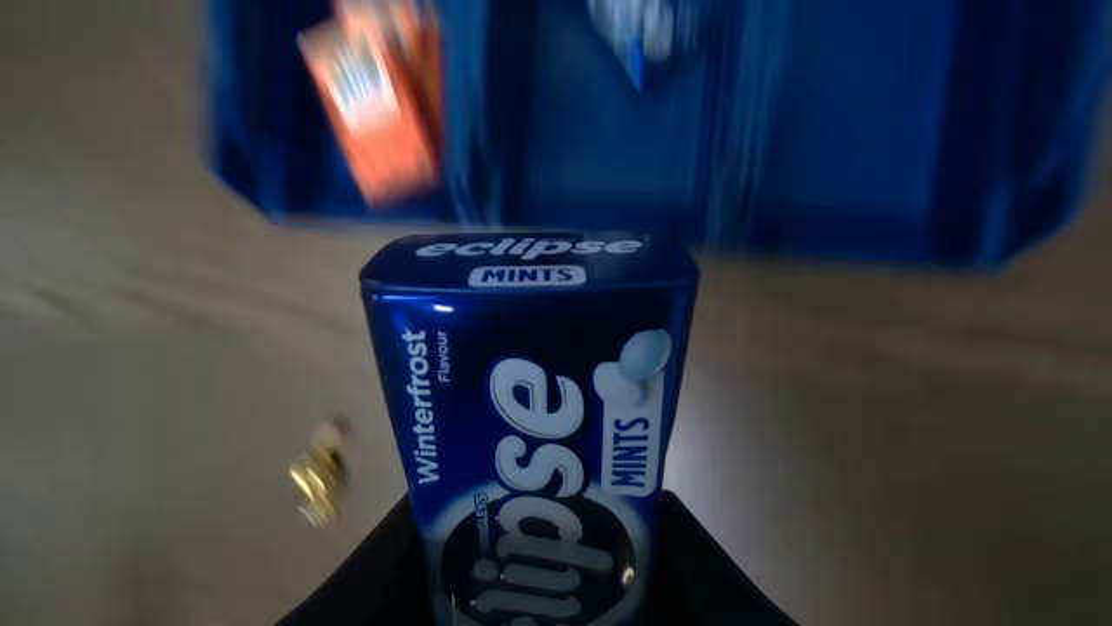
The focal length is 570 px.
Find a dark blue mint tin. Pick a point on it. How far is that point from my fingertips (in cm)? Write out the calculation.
Where the fingertips would meet: pixel (554, 493), depth ~ 9.9 cm
Dark blue mint tin: pixel (530, 418), depth ~ 6.3 cm
Ahead = object depth - fingertip depth = 6.3 - 9.9 = -3.6 cm
Right of the fingertips ~ -0.3 cm
Down from the fingertips ~ -1.9 cm
Total distance = sqrt(ahead**2 + right**2 + down**2) = sqrt((-3.6)**2 + (-0.3)**2 + (-1.9)**2) = 4.1 cm
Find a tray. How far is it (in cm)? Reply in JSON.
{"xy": [869, 193], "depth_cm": 25.0}
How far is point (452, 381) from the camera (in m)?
0.06
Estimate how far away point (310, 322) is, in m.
0.30
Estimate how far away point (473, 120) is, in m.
0.21
